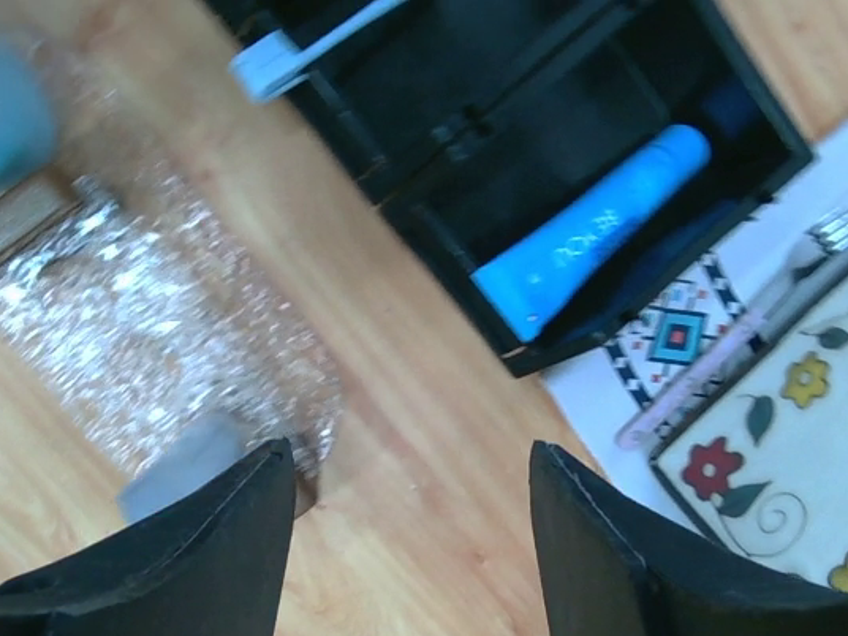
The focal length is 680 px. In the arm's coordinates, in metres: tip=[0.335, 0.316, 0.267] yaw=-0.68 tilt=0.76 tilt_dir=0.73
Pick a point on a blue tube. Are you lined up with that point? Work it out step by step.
Blue tube: at (530, 282)
Spot straight below the gripper: (343, 351)
Gap right in the image ≈ 0.096 m
Gap up in the image ≈ 0.039 m
Image right, in the arm's axes = (cos(yaw), sin(yaw)) = (cos(-0.68), sin(-0.68)) = (0.778, -0.629)
Image up, in the arm's axes = (-sin(yaw), cos(yaw)) = (0.629, 0.778)
Move = gap right * image right + gap up * image up = 0.096 * (0.778, -0.629) + 0.039 * (0.629, 0.778) = (0.099, -0.030) m
Goal = tip + move = (0.335, 0.316) + (0.099, -0.030) = (0.434, 0.286) m
Distance to move = sqrt(0.099^2 + (-0.030)^2) = 0.103 m
Lined up (within 0.02 m)? 0.103 >= 0.02, so no
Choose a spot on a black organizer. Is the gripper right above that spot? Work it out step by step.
Black organizer: at (478, 105)
Spot straight below the gripper: (343, 351)
Gap right in the image ≈ 0.059 m
Gap up in the image ≈ 0.117 m
Image right, in the arm's axes = (cos(yaw), sin(yaw)) = (cos(-0.68), sin(-0.68)) = (0.778, -0.629)
Image up, in the arm's axes = (-sin(yaw), cos(yaw)) = (0.629, 0.778)
Move = gap right * image right + gap up * image up = 0.059 * (0.778, -0.629) + 0.117 * (0.629, 0.778) = (0.119, 0.054) m
Goal = tip + move = (0.335, 0.316) + (0.119, 0.054) = (0.454, 0.370) m
Distance to move = sqrt(0.119^2 + 0.054^2) = 0.131 m
Lined up (within 0.02 m)? 0.131 >= 0.02, so no
